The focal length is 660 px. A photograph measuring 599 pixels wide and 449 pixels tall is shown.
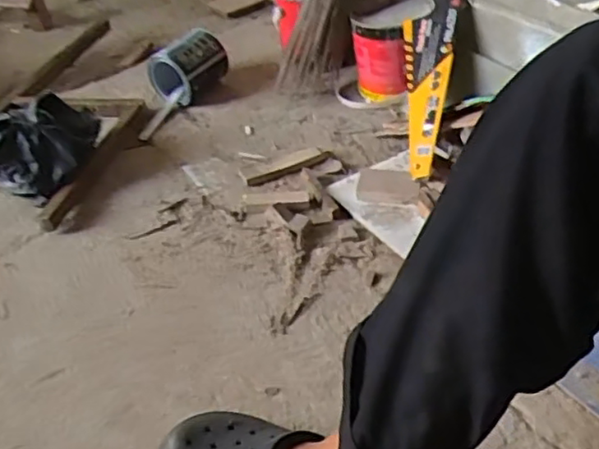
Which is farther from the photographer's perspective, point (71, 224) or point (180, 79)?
point (180, 79)

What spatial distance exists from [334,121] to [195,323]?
50.4 cm

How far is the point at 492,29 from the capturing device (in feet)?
3.490

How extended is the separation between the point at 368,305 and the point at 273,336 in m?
0.132

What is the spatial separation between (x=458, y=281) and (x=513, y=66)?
70.0cm

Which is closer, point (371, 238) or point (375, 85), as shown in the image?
point (371, 238)

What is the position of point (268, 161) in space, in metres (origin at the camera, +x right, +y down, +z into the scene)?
(-0.054, -0.109, 1.136)

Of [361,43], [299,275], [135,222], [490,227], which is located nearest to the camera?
[490,227]

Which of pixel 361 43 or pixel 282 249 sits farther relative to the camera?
pixel 361 43

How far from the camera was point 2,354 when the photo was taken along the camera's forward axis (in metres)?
0.872

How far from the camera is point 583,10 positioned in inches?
38.36

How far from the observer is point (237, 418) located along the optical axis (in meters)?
0.691

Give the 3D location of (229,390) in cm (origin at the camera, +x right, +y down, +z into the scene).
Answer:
(-8.4, 19.9, 78.7)

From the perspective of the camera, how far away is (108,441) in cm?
74.7

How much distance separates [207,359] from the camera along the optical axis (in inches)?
32.69

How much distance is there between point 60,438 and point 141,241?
1.104 ft

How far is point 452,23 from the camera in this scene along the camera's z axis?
1.084 m

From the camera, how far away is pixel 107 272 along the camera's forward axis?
0.965 meters

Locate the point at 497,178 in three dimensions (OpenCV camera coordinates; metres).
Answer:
(0.118, -0.027, 0.390)

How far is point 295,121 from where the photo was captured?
123.5 cm

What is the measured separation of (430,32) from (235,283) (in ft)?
1.788

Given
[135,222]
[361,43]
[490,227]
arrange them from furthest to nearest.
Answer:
[361,43]
[135,222]
[490,227]

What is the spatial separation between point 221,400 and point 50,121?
0.576 m
